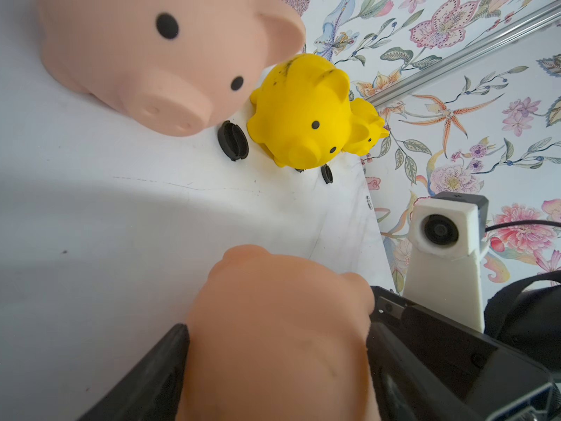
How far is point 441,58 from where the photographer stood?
69.9cm

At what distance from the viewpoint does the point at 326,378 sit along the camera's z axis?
0.256 feet

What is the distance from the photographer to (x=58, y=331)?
0.317 ft

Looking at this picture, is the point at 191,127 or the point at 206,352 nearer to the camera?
the point at 206,352

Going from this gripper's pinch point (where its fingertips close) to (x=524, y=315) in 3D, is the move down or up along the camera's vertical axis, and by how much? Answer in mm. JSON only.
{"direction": "down", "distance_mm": 26}

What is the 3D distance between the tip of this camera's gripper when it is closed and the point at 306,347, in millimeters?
19

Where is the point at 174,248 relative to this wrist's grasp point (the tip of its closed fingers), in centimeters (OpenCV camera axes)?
(-6.6, -2.7, 5.1)

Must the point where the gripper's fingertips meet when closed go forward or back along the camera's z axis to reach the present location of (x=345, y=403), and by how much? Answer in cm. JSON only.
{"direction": "back", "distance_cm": 1.8}

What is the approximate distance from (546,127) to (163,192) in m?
0.902

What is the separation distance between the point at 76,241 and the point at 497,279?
87.6cm

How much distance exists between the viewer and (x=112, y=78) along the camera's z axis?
9.3 cm

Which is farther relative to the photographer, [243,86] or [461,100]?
[461,100]

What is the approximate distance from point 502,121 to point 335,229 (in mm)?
632

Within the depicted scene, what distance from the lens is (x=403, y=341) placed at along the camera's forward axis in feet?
0.525

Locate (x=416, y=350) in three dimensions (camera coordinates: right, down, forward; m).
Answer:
(0.087, 0.084, 0.153)

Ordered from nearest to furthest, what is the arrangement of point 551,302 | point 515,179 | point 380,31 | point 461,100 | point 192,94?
point 192,94, point 551,302, point 380,31, point 515,179, point 461,100

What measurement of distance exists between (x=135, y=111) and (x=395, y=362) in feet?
0.441

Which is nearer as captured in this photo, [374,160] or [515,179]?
[515,179]

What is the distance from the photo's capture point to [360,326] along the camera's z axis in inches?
3.72

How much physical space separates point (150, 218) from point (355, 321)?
0.400ft

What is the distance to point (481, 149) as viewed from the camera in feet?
2.198

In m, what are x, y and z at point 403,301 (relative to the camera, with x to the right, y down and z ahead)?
(0.093, 0.065, 0.181)

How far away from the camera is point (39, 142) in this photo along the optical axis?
105mm

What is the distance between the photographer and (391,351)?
8.0cm

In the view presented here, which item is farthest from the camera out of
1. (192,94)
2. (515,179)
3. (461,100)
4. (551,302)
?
(461,100)

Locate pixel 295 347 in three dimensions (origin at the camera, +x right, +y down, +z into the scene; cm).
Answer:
(0.5, 4.3, 8.0)

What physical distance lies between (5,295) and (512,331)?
293 mm
